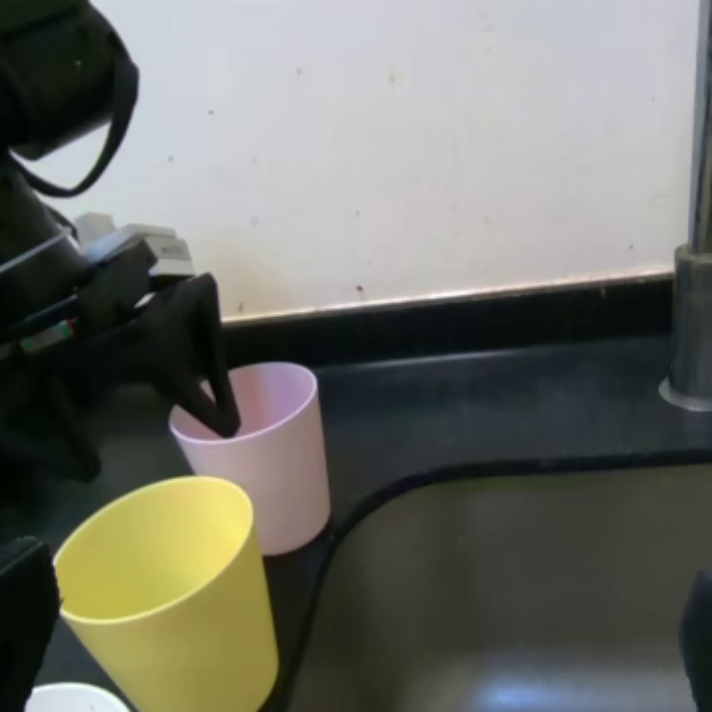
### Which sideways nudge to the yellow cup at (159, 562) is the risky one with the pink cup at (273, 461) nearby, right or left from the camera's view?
Right

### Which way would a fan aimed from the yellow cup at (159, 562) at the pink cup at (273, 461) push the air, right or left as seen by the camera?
Right

